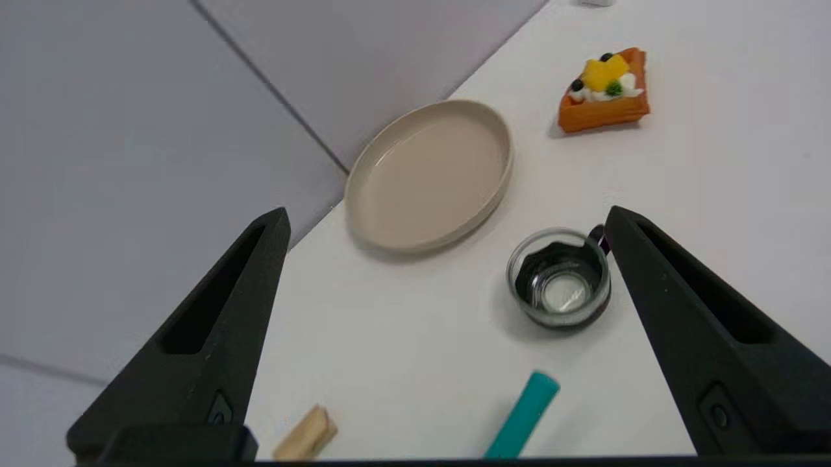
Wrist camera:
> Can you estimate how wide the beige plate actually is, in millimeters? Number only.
208
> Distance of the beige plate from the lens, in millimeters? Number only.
510
